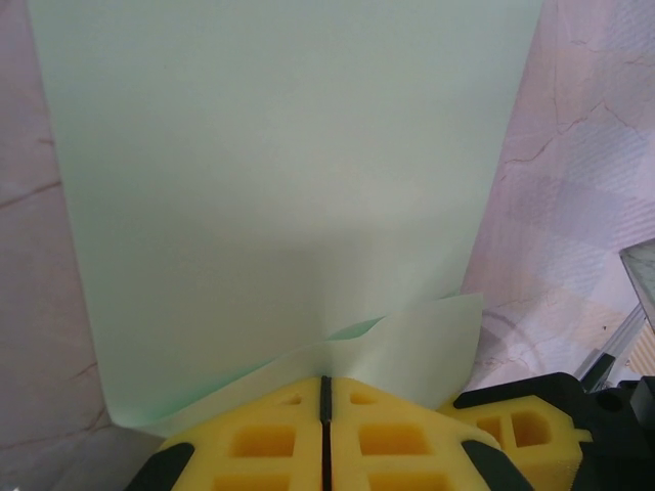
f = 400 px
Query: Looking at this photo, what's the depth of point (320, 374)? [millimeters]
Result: approx. 91 mm
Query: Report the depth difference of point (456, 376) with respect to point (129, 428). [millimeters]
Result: approx. 81 mm
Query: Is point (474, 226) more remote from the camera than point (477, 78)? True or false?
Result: true
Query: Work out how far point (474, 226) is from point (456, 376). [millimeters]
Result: approx. 60 mm
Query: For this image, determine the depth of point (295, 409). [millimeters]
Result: approx. 73 mm
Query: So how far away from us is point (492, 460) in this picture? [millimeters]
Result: approx. 57 mm
